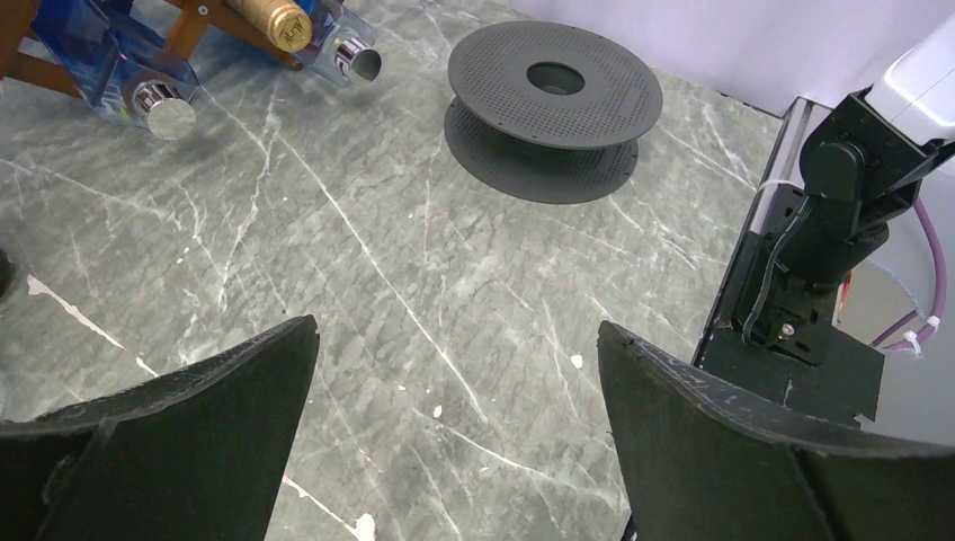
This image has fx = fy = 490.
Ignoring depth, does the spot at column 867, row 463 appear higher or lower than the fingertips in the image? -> lower
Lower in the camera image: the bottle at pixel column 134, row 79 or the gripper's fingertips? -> the gripper's fingertips
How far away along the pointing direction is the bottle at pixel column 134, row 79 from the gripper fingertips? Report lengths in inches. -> 9.5
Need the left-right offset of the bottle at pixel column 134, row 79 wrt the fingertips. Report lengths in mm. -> left by 241
